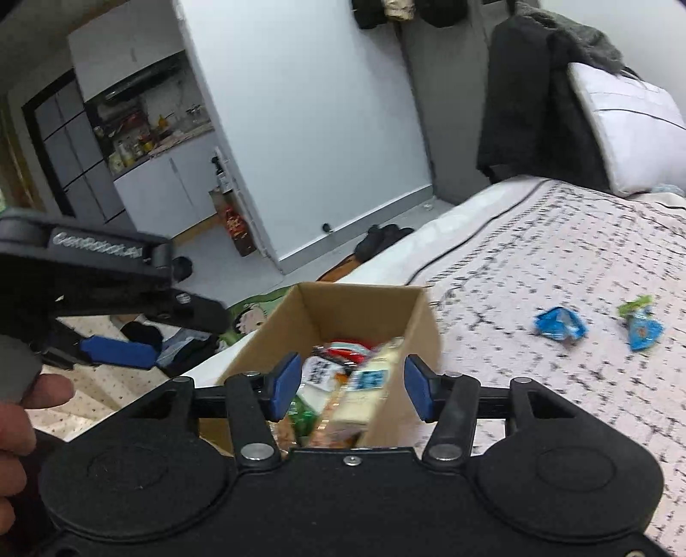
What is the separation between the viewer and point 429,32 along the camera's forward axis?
104.5 cm

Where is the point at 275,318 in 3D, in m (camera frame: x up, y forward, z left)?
(-0.037, 0.326, 0.080)

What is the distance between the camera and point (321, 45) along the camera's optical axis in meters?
1.08

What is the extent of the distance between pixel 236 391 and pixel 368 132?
1475 millimetres

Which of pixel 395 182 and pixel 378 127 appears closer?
pixel 378 127

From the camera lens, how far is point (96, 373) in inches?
18.84

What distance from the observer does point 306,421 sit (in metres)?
0.26

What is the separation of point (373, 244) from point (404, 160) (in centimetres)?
53.1

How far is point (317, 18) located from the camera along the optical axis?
100.9 cm

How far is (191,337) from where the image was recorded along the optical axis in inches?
49.04

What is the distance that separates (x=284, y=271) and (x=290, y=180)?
41.1 cm

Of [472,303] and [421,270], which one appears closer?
[472,303]

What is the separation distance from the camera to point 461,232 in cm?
48.5

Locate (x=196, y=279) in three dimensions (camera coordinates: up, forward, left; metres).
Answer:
(0.021, 1.689, 0.894)

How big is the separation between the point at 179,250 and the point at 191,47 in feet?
5.07

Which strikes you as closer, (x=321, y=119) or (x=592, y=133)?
(x=592, y=133)

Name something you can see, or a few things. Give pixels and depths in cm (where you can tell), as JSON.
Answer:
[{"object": "pale packet", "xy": [369, 390], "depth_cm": 25.7}, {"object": "blue packet", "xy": [560, 324], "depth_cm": 28.0}, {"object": "green-blue packet", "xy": [641, 326]}, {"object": "box", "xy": [356, 309], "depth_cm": 33.4}]

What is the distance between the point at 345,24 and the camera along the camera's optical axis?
1.07 m
